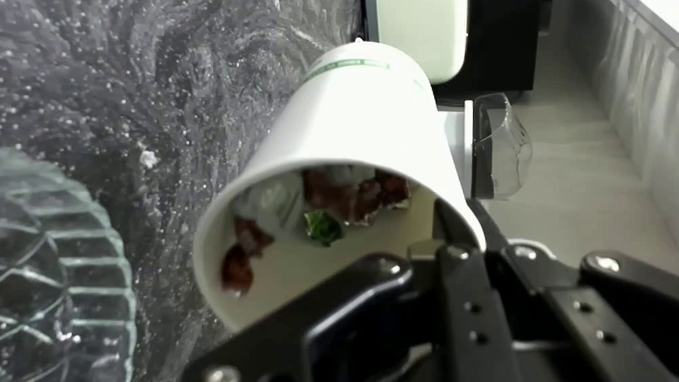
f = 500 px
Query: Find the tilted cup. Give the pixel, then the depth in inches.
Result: 353,118, 5.9 inches
